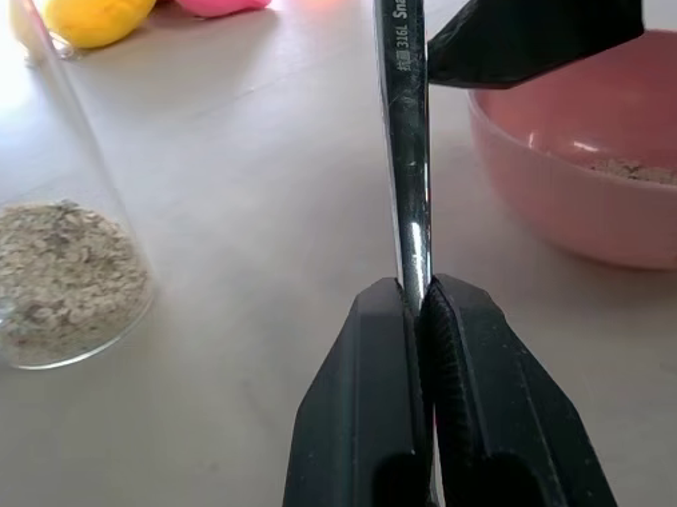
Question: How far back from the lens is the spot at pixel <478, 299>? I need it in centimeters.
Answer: approx. 8.2 cm

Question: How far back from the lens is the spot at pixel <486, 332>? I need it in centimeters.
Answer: approx. 7.3 cm

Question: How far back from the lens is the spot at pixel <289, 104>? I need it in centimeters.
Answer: approx. 30.5 cm

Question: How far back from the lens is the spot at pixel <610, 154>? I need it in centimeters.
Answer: approx. 21.9 cm

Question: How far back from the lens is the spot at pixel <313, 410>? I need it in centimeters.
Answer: approx. 6.7 cm

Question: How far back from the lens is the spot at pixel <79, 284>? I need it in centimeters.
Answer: approx. 18.1 cm

